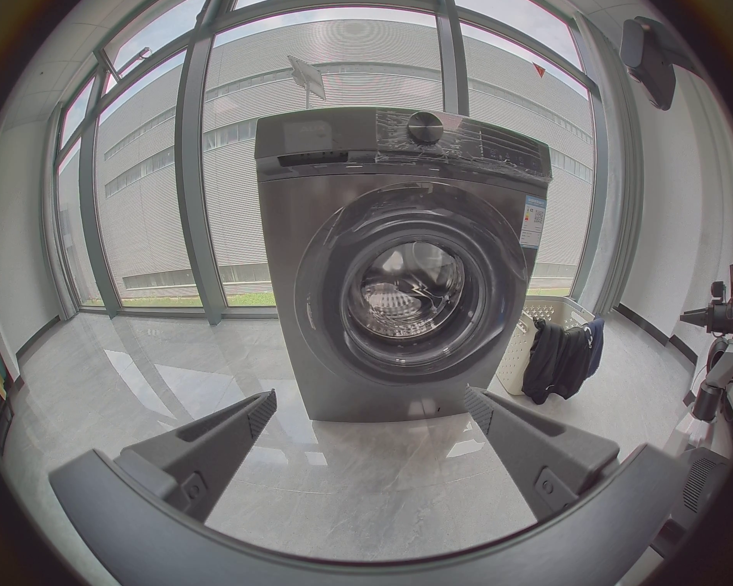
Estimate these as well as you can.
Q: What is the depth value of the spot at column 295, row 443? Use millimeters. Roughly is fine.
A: 534 millimetres
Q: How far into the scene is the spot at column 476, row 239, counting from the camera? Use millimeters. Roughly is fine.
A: 330 millimetres
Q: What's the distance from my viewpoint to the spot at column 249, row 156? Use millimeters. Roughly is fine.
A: 874 millimetres
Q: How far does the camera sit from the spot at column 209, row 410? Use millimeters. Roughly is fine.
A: 594 millimetres
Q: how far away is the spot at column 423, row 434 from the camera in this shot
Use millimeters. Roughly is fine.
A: 569 millimetres
